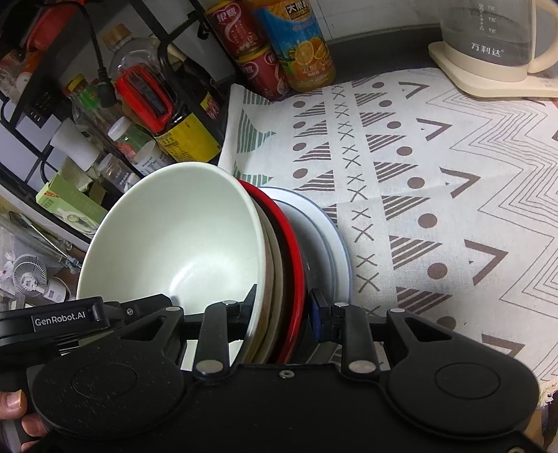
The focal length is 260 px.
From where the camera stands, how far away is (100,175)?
394 millimetres

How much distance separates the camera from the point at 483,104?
0.787 ft

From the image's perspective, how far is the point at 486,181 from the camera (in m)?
0.203

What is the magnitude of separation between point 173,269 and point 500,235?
28.4 centimetres

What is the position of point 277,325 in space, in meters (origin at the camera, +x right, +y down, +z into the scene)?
(-0.004, 0.040, 0.105)

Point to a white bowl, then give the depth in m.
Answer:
[181,237], 0.181 m

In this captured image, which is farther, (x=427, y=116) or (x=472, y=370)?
(x=427, y=116)

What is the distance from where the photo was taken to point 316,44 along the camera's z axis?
30.9cm

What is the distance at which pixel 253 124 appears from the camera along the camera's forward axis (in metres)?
0.364

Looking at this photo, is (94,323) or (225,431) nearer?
(225,431)

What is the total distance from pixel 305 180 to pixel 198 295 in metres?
0.177

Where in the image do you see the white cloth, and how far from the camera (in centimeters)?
(418, 174), 23.9 centimeters

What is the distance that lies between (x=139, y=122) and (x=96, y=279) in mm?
286

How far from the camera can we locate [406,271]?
204 mm

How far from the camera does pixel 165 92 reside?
0.886 ft

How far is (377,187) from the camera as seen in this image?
25.1cm

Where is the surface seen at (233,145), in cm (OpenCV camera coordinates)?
(-7.0, -11.1, 31.9)

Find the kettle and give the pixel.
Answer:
[495, 45]

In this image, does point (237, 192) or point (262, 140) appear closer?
point (237, 192)

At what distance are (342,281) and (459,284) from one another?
0.339 ft
